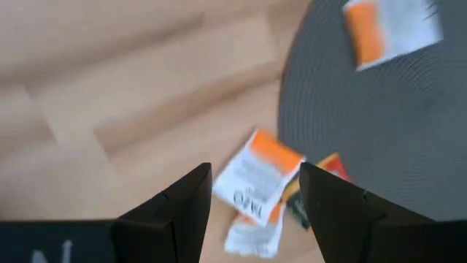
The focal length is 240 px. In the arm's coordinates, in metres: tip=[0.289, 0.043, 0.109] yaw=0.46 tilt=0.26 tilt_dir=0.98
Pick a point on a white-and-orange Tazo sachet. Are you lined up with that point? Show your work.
White-and-orange Tazo sachet: pixel (260, 171)
Spot straight below the gripper: (218, 126)
Offset right in the image ≈ 0.040 m
Offset up in the image ≈ -0.045 m
Image right, in the arm's axes = (cos(yaw), sin(yaw)) = (cos(0.46), sin(0.46)) = (0.896, 0.444)
Image up, in the arm's axes = (-sin(yaw), cos(yaw)) = (-0.444, 0.896)
Move = offset right · image right + offset up · image up = 0.040 · (0.896, 0.444) + (-0.045) · (-0.444, 0.896) = (0.056, -0.023) m
Goal = tip + move = (0.289, 0.043) + (0.056, -0.023) = (0.345, 0.020) m
Length of the move = √(0.056² + (-0.023)²) = 0.061 m
Lined up (within 0.02 m)? 0.061 ≥ 0.02, so no
